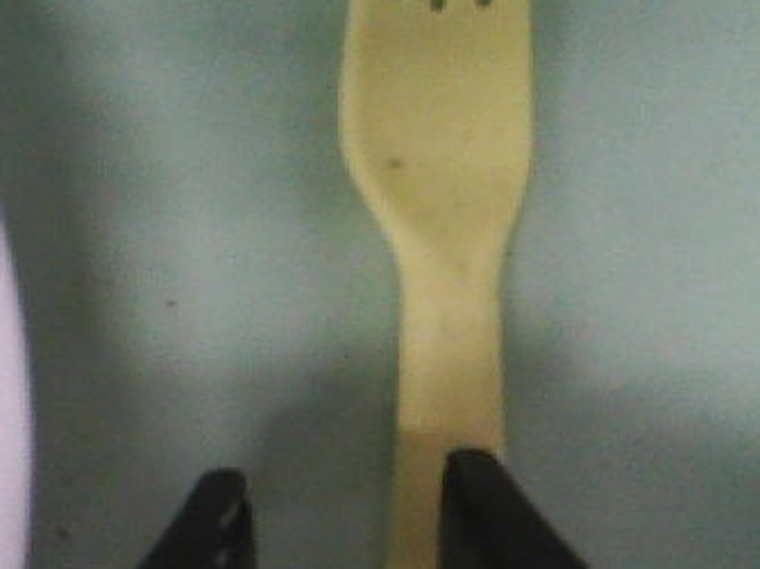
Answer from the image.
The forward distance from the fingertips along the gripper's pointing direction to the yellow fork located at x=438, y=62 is 4.5 centimeters.
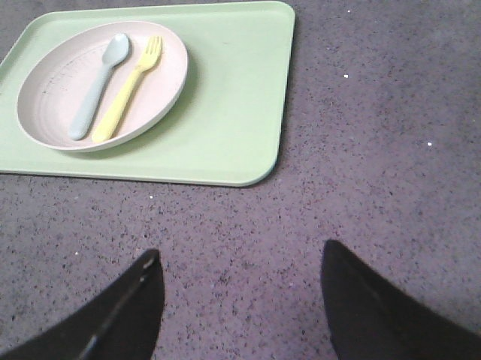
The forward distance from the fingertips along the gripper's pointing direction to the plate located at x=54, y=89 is 36.8 centimeters.
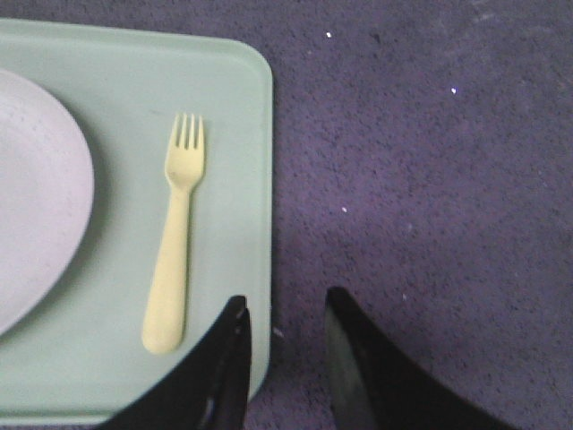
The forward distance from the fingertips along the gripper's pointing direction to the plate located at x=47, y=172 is 17.6 centimeters.
